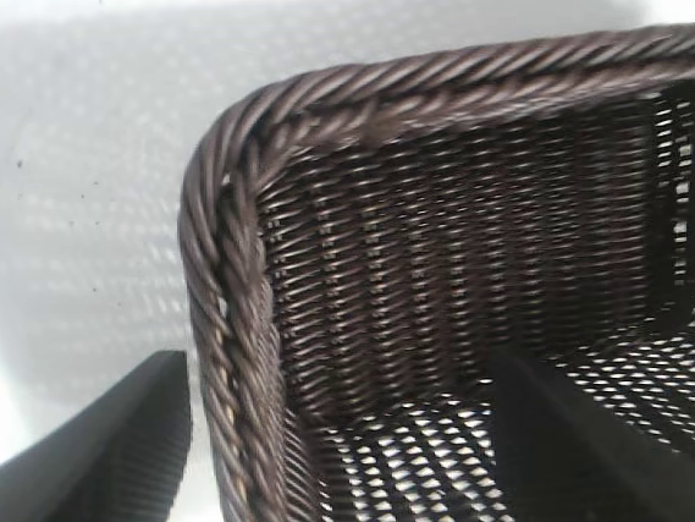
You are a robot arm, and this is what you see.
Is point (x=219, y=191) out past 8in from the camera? no
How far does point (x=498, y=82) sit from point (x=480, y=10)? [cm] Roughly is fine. Approximately 12cm.
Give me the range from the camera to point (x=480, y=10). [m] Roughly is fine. About 0.27m from the camera.
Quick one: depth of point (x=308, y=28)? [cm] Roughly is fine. The camera is 24cm from point (x=308, y=28).
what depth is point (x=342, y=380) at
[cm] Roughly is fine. 28cm or so.
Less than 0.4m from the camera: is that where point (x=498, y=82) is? yes
